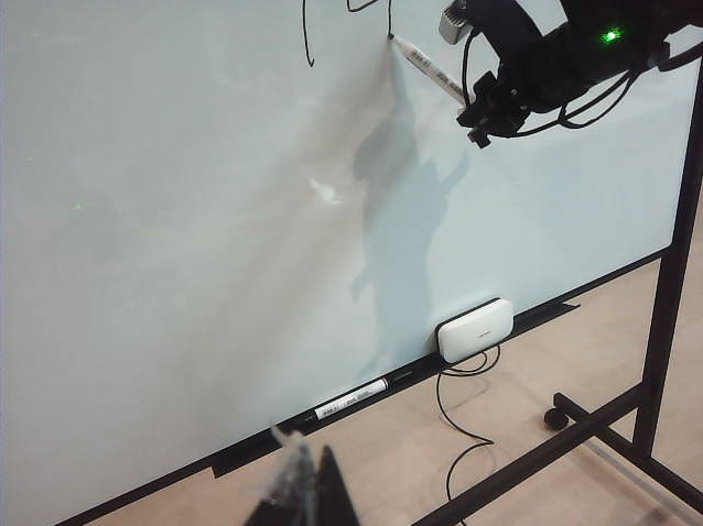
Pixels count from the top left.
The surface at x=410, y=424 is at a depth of 151.4 centimeters.
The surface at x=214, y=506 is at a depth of 136.2 centimeters.
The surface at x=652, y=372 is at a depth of 107.1 centimeters.
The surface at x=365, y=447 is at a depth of 146.2 centimeters.
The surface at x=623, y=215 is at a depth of 82.6 centimeters.
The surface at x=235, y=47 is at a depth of 47.4 centimeters.
